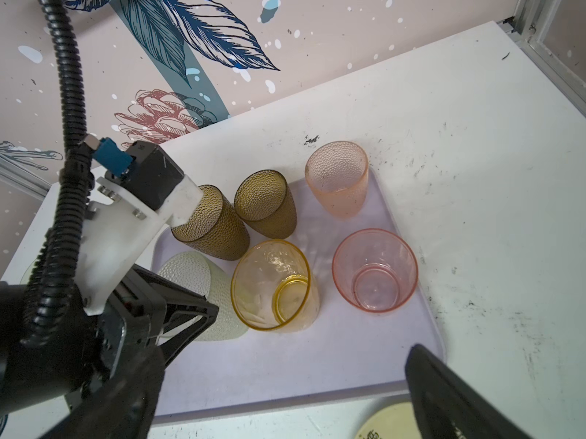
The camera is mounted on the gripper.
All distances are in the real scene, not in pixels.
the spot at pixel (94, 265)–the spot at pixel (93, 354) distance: 4.5 cm
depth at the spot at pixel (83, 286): 12.9 cm
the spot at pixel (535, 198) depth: 28.4 cm
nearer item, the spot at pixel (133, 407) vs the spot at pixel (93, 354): The spot at pixel (133, 407)
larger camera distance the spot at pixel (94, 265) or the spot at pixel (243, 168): The spot at pixel (243, 168)
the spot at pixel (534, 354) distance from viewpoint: 22.8 cm
